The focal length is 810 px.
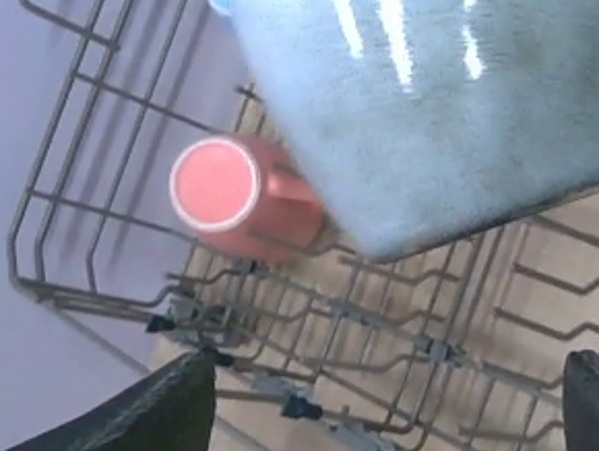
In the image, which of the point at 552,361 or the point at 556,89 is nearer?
the point at 556,89

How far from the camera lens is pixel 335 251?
58.8 cm

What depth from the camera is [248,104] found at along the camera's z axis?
0.686 metres

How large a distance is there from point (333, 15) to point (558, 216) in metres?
0.370

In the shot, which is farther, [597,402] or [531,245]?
[531,245]

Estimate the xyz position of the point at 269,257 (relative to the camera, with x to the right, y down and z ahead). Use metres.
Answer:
(-0.019, 0.022, 0.558)

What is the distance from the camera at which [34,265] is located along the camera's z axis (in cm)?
61.4

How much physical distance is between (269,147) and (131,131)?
0.170m

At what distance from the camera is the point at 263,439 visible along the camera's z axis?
1.968 ft

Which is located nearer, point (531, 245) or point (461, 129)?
point (461, 129)

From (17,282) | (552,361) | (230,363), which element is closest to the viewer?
(552,361)

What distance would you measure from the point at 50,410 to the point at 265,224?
27.3 cm

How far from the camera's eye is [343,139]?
14.9cm

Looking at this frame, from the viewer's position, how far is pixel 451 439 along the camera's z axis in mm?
480

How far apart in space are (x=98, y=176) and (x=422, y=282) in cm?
26.1

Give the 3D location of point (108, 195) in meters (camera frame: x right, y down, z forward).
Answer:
(-0.142, -0.022, 0.639)

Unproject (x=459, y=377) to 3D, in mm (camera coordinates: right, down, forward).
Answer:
(100, 95, 494)

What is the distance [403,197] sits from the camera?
148mm

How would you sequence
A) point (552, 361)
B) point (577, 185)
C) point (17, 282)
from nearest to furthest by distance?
point (577, 185) < point (552, 361) < point (17, 282)

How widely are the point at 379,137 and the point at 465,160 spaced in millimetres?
16

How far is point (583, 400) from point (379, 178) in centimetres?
5.4

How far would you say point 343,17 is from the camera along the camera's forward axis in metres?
0.137

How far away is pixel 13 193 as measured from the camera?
0.601 m
